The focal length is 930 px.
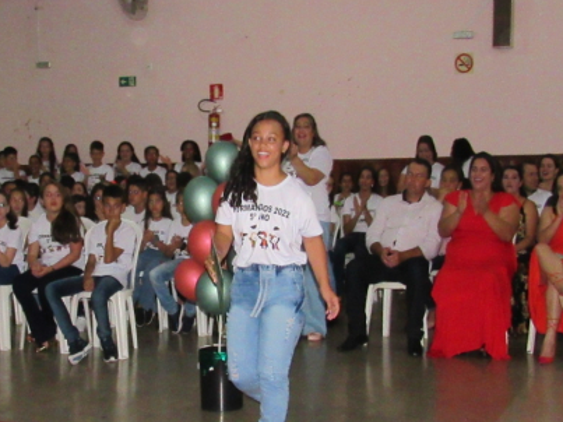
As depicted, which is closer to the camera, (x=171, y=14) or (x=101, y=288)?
(x=101, y=288)

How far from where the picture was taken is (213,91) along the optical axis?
35.4 feet

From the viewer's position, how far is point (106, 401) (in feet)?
15.9

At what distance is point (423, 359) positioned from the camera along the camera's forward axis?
5.94m

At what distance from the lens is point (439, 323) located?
19.9 feet

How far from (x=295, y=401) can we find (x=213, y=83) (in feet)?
21.7

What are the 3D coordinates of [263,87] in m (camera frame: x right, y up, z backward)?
(-0.22, 1.40, -10.64)

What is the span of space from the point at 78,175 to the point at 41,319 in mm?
4531

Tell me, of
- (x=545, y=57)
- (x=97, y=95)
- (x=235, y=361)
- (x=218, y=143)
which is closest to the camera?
(x=235, y=361)

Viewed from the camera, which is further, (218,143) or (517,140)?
(517,140)

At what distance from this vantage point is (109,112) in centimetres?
1139

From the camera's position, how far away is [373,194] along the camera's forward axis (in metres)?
9.51

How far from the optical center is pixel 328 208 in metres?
7.43

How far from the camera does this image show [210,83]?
429 inches

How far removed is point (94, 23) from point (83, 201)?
426 cm

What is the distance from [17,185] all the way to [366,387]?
3.75m

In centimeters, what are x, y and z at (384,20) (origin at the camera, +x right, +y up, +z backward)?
(108, 201, -1008)

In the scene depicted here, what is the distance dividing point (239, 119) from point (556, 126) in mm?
3450

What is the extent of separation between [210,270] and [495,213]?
7.77ft

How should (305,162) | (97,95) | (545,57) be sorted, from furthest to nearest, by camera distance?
(97,95)
(545,57)
(305,162)

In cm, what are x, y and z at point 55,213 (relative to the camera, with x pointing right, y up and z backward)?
(-157, -1, -636)

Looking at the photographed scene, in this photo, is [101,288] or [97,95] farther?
[97,95]

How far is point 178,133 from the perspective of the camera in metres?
11.1
